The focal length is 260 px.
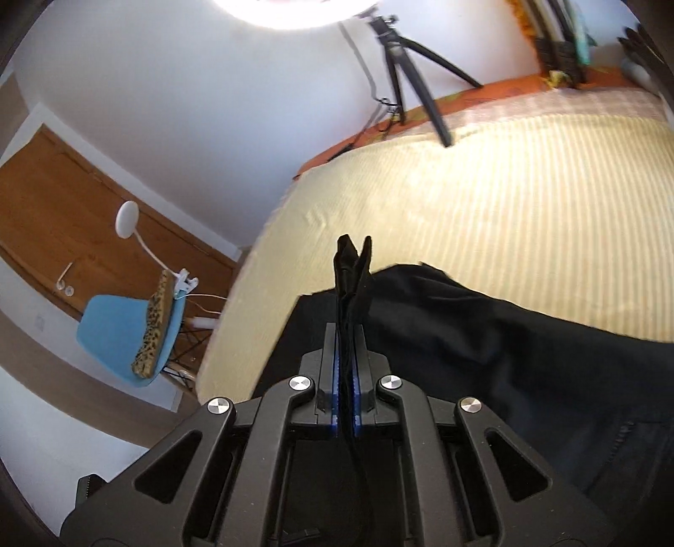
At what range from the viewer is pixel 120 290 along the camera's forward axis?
0.950m

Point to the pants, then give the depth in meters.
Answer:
(485,337), 0.146 meters

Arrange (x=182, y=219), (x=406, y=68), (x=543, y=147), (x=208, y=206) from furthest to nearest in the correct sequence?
(x=182, y=219)
(x=208, y=206)
(x=406, y=68)
(x=543, y=147)

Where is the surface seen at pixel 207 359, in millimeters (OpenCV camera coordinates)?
(-269, 192, 469)

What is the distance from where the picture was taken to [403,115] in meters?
0.360

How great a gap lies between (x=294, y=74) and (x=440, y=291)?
0.471 m

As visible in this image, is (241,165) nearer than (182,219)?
Yes

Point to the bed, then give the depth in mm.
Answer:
(506,189), 192 mm

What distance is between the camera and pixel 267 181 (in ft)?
2.625

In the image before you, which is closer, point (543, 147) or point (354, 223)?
point (543, 147)

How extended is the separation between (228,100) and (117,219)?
1.274 feet

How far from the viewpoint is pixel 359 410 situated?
6.7 centimetres

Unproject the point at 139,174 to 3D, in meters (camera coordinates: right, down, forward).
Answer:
(-1.137, -0.529, 1.108)

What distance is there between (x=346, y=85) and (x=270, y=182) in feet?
1.551

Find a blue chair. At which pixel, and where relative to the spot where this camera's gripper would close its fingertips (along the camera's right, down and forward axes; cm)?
(127, 333), offset (-80.8, 21.9, 60.5)

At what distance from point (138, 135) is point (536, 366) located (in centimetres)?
128.0

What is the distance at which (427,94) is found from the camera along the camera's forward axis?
0.802 feet

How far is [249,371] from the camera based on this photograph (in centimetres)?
34.0

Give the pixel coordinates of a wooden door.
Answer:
(51, 211)

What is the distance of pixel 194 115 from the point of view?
57.6 cm

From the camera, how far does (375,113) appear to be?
17.02 inches
